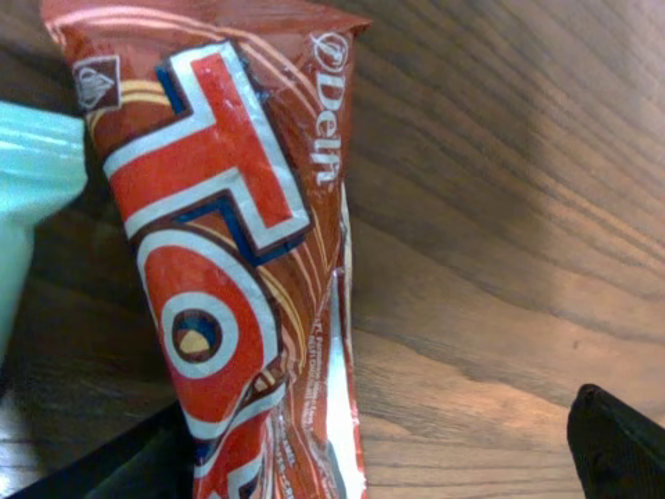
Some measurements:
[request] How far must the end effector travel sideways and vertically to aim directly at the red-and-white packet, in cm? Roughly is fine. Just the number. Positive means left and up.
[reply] (+3, +7)
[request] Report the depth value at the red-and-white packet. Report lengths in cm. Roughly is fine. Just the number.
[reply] 6
